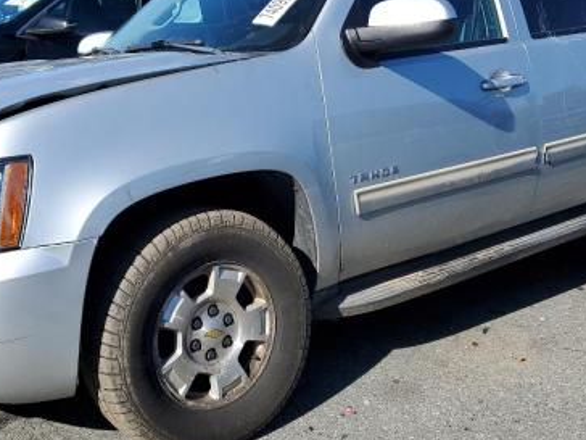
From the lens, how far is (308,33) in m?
3.32

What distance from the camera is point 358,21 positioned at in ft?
11.4

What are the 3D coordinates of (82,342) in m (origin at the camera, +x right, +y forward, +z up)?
(-0.69, 2.86, -0.40)

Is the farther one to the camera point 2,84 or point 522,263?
point 522,263

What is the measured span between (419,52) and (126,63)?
1221mm

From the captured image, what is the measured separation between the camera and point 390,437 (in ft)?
10.7

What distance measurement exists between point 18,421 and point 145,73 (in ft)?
4.68

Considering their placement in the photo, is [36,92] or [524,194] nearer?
[36,92]

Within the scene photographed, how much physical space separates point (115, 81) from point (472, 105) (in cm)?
159

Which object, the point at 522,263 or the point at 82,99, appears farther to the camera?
the point at 522,263

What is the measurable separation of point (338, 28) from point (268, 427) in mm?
1557

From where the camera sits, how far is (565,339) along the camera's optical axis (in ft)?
13.8

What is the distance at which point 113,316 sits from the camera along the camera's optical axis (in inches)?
110

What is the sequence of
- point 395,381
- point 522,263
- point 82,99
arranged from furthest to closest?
1. point 522,263
2. point 395,381
3. point 82,99

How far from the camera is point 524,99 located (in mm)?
3968

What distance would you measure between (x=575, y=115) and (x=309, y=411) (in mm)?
1991

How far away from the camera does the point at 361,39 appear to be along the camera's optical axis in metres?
3.35

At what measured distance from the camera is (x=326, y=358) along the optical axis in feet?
13.0

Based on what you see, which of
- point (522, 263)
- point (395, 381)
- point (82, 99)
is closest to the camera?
point (82, 99)

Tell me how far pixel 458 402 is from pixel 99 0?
16.9 feet

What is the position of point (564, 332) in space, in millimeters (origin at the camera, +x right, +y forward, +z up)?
(1310, 4289, -542)

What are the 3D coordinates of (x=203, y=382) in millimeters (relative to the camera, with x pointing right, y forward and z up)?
(-323, 3154, -585)

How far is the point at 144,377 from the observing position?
2.89 metres
